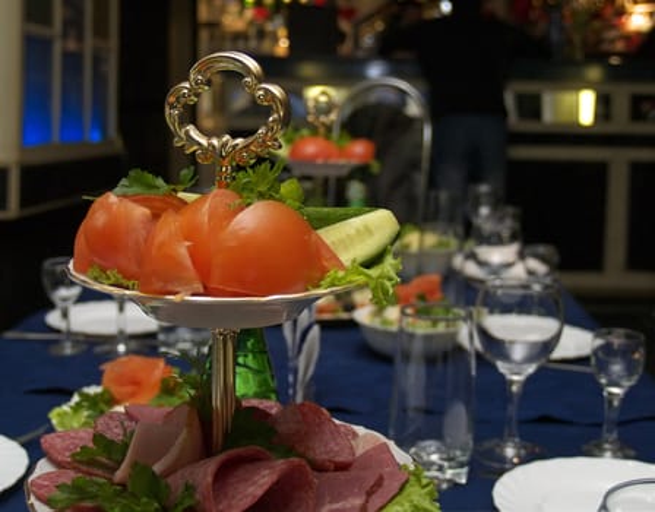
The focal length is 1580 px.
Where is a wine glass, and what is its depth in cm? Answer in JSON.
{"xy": [516, 351], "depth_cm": 159.9}
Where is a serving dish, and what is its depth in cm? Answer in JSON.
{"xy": [101, 319], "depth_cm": 222.0}
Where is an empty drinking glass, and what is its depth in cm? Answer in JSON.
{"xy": [614, 382], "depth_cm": 164.4}
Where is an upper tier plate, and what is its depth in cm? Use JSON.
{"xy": [215, 306], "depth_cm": 105.7}
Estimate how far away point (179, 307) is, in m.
1.063
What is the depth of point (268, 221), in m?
1.064
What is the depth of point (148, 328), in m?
2.137
